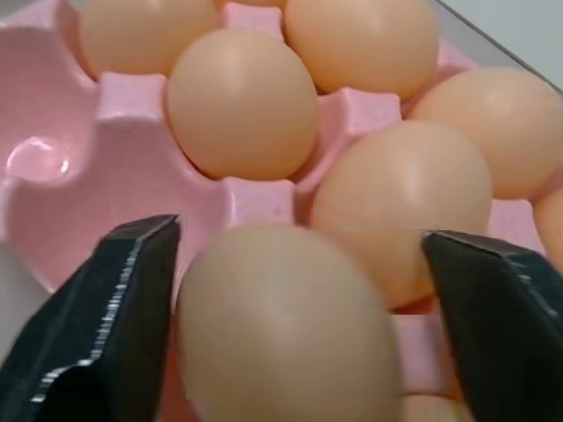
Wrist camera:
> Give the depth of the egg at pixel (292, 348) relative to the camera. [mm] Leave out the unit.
79
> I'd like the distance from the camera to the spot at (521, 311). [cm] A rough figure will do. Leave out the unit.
7
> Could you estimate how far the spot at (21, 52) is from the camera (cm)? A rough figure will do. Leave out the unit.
14
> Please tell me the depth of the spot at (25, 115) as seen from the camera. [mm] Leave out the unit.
148
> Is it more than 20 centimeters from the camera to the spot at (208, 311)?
Nope.
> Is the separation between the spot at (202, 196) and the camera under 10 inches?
Yep.
